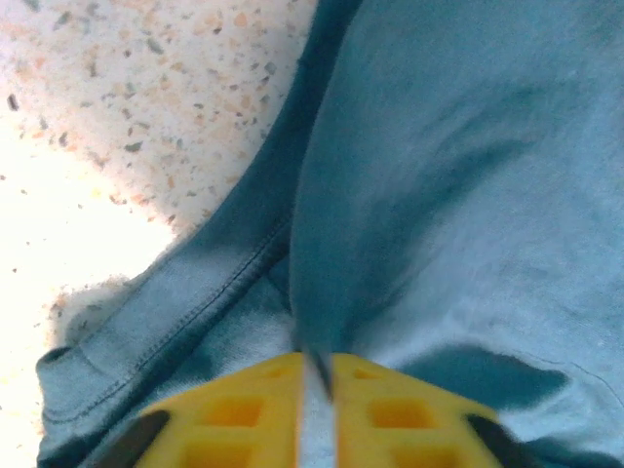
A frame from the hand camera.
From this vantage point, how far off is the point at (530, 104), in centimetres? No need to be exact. 11
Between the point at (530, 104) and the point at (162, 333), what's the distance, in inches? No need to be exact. 5
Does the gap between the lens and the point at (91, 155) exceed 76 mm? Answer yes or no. yes
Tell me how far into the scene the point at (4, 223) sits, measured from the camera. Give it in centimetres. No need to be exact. 10
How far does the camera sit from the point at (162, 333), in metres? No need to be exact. 0.12
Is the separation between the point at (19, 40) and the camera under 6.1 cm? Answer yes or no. no
